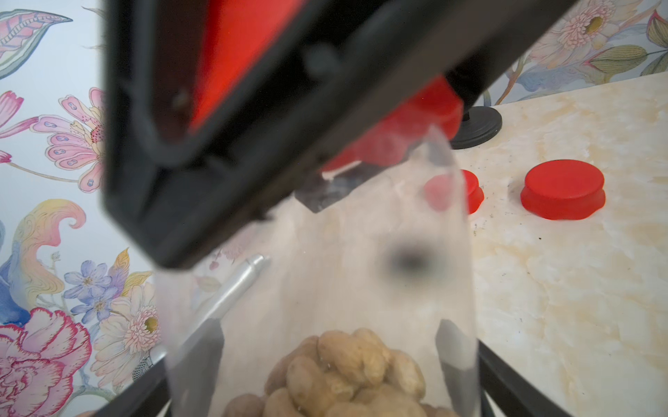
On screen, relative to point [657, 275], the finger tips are lower.
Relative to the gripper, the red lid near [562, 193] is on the right.
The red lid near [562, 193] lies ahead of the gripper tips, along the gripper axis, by 171 mm.
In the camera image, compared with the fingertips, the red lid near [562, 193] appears higher.
